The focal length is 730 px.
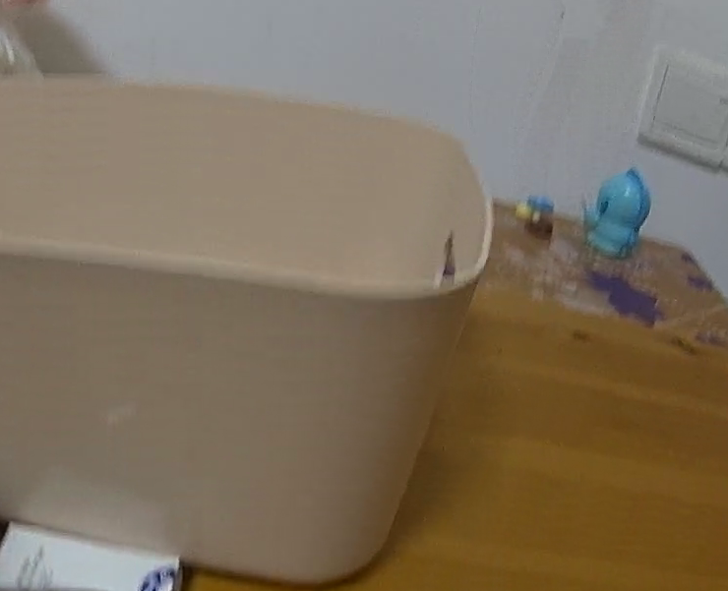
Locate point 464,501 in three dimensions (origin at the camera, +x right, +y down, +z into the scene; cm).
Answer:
(4.2, 8.2, 29.0)

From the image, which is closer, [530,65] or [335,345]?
[335,345]

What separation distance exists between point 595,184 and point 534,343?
0.937 feet

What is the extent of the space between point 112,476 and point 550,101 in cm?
53.2

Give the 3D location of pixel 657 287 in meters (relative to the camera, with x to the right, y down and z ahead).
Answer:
(0.231, -0.015, 0.550)

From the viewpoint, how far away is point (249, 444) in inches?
7.52

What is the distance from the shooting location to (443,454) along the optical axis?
314 millimetres

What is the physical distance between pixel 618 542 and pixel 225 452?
0.592ft

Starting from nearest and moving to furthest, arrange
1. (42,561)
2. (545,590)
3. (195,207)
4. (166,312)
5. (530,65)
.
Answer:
(166,312) → (42,561) → (545,590) → (195,207) → (530,65)

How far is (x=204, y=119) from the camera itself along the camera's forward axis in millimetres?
355

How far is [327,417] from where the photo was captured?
0.186 m

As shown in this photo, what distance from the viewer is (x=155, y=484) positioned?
7.90 inches

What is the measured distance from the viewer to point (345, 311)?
0.169m

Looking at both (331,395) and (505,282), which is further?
(505,282)

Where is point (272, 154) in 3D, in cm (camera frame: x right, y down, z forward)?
(-4.3, -7.0, 35.8)

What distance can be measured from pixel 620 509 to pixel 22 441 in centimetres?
24.6

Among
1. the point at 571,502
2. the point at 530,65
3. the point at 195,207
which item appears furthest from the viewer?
the point at 530,65

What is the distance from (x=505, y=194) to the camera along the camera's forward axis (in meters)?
0.658

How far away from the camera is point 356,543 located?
22.1cm

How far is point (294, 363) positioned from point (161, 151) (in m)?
0.223

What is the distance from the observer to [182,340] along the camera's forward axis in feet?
0.571

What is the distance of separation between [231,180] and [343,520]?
0.208 m

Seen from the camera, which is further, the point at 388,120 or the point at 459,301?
the point at 388,120
